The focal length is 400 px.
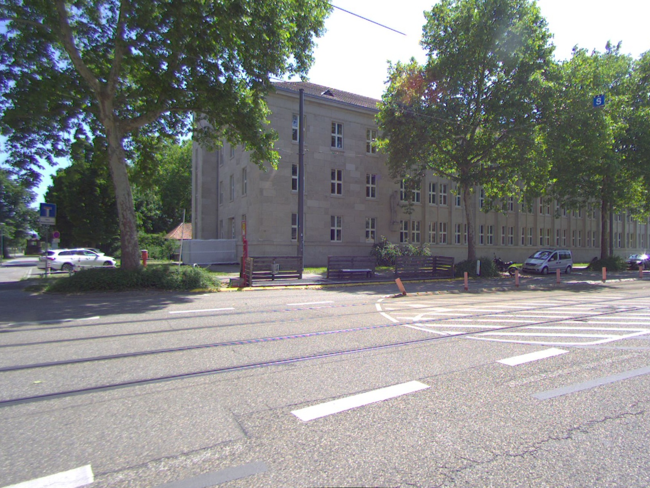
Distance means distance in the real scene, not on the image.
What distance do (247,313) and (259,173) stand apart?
20.6 m

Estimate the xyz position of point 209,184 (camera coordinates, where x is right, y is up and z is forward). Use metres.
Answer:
(-10.87, 5.39, 38.82)

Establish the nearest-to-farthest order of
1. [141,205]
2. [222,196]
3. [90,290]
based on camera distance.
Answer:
[90,290], [222,196], [141,205]

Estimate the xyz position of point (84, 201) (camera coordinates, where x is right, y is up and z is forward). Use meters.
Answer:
(-30.31, 5.14, 52.96)

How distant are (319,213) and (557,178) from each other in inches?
729

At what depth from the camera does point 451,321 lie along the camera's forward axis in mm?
7795

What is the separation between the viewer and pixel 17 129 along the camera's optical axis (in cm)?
1909

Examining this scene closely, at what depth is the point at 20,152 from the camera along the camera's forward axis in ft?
61.5

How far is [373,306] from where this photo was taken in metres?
10.0

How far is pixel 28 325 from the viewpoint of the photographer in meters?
7.84

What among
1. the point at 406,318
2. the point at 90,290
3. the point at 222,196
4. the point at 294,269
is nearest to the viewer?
the point at 406,318

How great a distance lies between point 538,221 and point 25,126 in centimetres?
4534

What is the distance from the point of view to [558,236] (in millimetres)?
45940

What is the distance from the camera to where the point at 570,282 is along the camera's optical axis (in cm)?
1704

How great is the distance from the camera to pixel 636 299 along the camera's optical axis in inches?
438

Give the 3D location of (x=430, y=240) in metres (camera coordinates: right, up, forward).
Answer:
(9.66, 0.35, 36.10)

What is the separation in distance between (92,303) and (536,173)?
89.6 ft

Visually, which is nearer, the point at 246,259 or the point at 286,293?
the point at 286,293

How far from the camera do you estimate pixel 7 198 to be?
73914 mm

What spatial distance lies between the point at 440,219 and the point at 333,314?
103 feet

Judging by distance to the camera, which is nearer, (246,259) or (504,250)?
(246,259)

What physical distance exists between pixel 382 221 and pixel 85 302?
2495 centimetres

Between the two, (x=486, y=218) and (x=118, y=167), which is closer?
(x=118, y=167)
